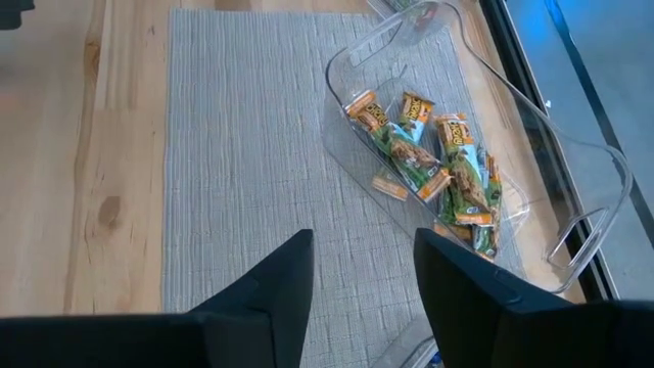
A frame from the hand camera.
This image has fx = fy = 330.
How far does the surface at [590, 70] lie from the point of view of this shot?
Answer: Depth: 73.8 inches.
So how far away from us is the surface at [530, 248] in this picture?
Answer: Depth: 14.7 inches.
Find the depth of the surface at [112, 172].
Answer: I'd say 12.4 inches.
dist the surface at [530, 248] to the surface at [586, 29]?
Answer: ~91.2 inches
As seen in the photo, which lies farther from the camera: the surface at [348, 273] or the surface at [229, 23]?
Answer: I think the surface at [229, 23].
distance the surface at [282, 353] and the surface at [348, 273]
Answer: About 10.3 inches.
